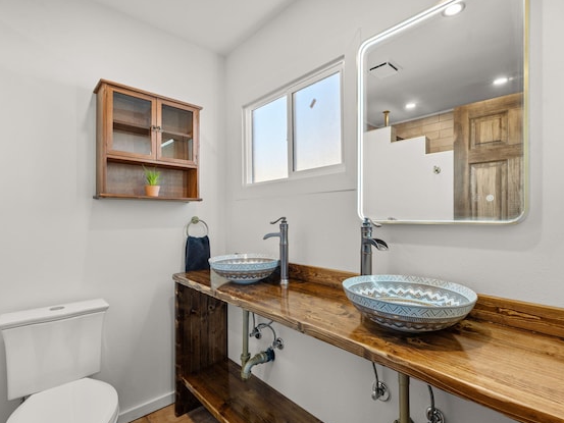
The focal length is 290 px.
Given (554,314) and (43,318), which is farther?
(43,318)

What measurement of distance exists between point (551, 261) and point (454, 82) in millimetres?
717

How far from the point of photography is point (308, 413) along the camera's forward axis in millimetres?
1559

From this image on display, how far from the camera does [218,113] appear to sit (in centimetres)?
237

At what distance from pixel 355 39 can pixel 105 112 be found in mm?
1416

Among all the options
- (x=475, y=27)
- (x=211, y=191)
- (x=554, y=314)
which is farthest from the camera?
(x=211, y=191)

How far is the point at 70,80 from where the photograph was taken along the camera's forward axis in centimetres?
177

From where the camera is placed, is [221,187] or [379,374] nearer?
[379,374]

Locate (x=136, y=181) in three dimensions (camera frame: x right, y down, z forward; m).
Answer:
(-0.95, -0.19, 1.98)

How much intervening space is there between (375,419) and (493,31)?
1610 millimetres

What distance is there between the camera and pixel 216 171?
2.34 m

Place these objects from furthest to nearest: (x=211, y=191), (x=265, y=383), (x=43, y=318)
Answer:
(x=211, y=191), (x=265, y=383), (x=43, y=318)

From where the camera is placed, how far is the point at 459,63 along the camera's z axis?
110 cm

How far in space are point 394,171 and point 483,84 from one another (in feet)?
1.47

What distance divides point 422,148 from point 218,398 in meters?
1.72

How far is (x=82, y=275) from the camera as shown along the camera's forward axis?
1784 millimetres

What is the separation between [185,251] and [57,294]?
74 cm

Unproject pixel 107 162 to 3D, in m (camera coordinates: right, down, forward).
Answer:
(-1.06, -0.30, 1.86)

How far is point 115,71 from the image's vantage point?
193cm

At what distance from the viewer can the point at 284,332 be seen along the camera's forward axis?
175cm

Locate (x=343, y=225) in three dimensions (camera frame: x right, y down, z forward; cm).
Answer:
(31, 7, 148)

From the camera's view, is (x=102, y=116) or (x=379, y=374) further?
(x=102, y=116)

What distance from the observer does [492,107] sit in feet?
3.27
